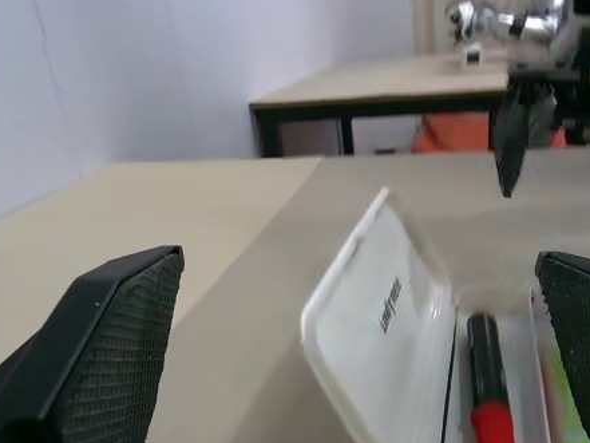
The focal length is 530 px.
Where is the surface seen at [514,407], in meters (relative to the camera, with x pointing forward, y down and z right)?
(0.260, 0.095, 0.112)

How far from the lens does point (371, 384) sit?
0.703 feet

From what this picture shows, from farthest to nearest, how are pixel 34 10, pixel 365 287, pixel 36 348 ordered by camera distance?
pixel 34 10 > pixel 365 287 > pixel 36 348

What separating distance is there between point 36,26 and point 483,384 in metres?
0.766

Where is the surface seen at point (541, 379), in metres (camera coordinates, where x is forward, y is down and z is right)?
(0.268, 0.083, 0.129)

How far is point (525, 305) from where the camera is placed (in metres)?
0.340

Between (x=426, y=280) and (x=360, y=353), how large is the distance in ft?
0.433

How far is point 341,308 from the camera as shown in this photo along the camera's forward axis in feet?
0.742

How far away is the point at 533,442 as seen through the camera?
9.32 inches

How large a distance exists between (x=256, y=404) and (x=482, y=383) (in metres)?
0.121

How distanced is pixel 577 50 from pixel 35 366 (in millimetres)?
260

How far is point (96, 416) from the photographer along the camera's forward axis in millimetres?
66

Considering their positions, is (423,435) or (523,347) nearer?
(423,435)

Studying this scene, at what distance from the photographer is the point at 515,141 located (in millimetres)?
254

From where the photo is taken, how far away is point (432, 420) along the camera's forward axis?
0.242 metres

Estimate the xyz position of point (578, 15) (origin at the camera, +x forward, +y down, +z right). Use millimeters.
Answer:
(227, -91, 125)

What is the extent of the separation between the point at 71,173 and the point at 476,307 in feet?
2.228

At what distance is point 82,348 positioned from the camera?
0.065 metres

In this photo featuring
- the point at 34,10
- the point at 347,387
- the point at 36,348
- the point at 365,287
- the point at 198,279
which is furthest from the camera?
the point at 34,10

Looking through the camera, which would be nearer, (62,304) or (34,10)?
(62,304)

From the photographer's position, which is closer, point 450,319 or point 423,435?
point 423,435

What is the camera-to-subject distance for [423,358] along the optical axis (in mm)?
280

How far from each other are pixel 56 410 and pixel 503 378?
0.255 metres
